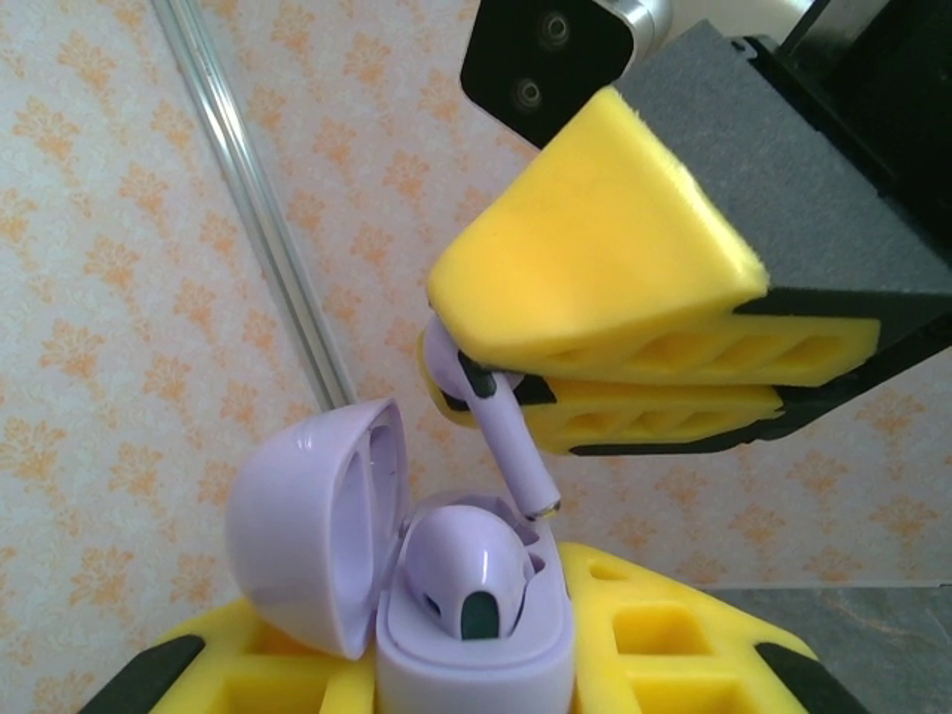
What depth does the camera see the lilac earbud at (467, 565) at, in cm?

5.6 cm.

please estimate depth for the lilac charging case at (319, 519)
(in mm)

57 mm.

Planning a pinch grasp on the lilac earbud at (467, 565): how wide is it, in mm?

13 mm.

